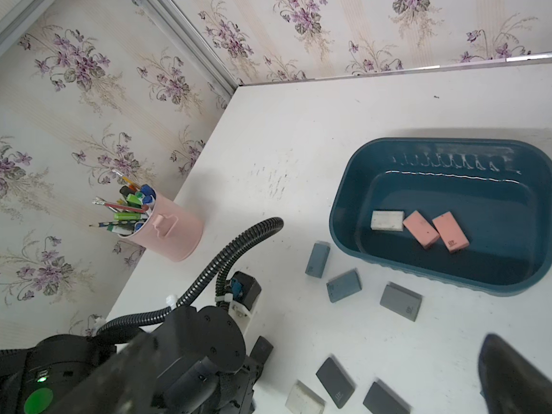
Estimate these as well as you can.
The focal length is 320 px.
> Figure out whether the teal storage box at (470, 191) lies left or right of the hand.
right
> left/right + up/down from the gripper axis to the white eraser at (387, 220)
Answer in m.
0.102 m right and 0.172 m down
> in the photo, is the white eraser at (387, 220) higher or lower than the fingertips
higher
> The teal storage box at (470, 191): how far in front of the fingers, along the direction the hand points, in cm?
approximately 30.5 cm
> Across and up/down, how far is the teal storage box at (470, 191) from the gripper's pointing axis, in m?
0.205 m right and 0.125 m down
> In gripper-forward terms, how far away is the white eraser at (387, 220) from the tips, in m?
approximately 0.310 m
